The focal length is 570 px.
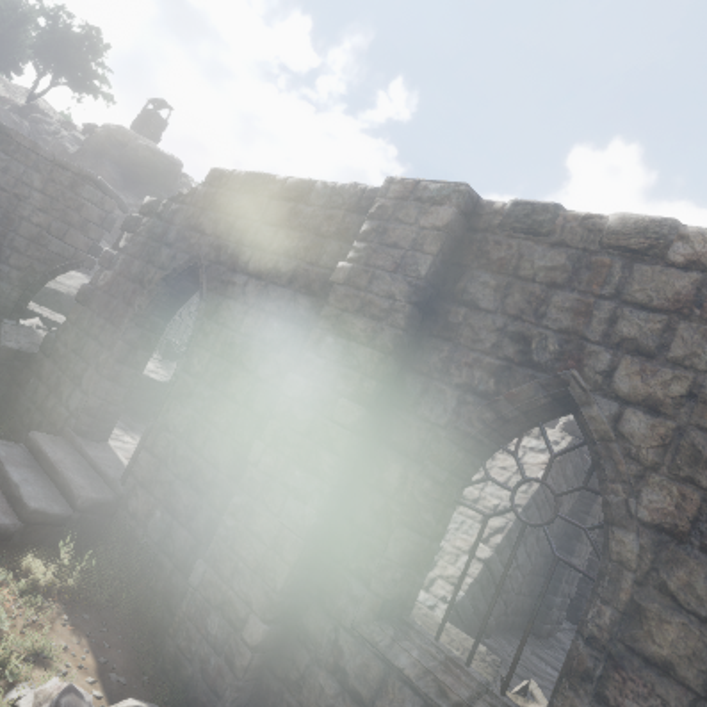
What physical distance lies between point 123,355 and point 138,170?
1097 inches

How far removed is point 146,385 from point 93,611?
7462 millimetres

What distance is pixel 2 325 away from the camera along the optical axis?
1270cm

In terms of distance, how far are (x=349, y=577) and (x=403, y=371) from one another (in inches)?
94.5

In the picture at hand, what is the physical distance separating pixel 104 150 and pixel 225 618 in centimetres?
3427

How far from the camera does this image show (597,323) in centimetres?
618

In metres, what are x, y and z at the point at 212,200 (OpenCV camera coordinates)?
(-2.76, -3.00, 10.54)

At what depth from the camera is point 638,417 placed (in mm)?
5756

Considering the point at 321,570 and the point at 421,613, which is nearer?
the point at 321,570

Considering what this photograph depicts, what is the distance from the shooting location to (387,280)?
7.29 metres

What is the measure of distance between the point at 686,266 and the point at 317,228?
481 centimetres

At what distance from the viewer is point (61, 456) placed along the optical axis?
962 cm

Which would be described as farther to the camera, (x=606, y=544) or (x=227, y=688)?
(x=227, y=688)

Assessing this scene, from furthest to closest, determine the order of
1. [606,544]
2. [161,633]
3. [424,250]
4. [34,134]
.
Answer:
[34,134]
[161,633]
[424,250]
[606,544]

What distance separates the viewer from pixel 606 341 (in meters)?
6.08

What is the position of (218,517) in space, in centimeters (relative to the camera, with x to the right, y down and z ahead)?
(-193, 223, 807)

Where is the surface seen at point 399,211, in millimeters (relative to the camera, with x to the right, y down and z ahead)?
(579, -1918, 7525)

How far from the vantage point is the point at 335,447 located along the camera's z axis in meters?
6.95

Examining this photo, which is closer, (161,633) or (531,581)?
(161,633)

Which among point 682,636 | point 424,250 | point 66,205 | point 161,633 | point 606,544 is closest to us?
point 682,636

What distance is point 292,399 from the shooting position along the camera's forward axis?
7.51m

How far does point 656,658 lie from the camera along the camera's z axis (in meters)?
5.24

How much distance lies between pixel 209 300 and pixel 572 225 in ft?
19.1
